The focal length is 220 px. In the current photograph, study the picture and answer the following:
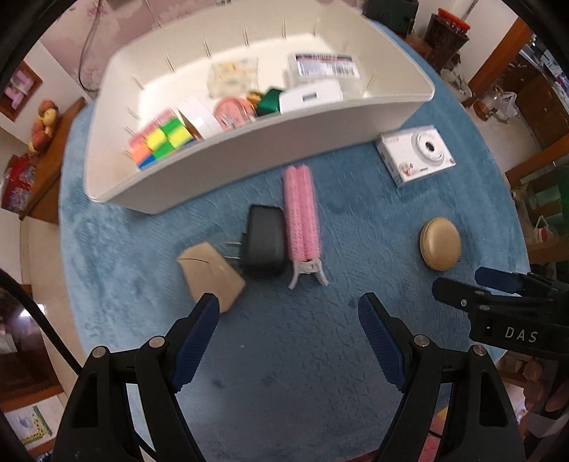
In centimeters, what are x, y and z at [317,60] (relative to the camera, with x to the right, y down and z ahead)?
(3.7, -19.8, 19.9)

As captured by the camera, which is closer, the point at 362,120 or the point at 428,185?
the point at 362,120

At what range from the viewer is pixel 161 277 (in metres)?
0.191

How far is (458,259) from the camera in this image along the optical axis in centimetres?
17.7

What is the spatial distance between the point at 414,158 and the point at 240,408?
1.013 ft

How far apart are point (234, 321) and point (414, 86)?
284 millimetres

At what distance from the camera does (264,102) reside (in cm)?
18.4

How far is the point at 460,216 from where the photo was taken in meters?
0.199

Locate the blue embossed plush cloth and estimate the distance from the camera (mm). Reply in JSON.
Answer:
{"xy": [286, 375], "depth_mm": 173}

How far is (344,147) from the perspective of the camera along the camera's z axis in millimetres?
213

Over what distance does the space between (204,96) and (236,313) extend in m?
0.254

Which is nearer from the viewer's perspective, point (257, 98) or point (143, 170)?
point (143, 170)

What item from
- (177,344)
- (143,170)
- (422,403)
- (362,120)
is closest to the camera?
(422,403)

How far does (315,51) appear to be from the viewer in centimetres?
24.4

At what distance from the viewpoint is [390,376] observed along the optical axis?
0.065 metres

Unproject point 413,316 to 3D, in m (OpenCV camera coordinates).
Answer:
(0.128, 0.084, 0.181)

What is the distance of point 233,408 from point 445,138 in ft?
1.322

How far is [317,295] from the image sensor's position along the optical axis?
18.7cm
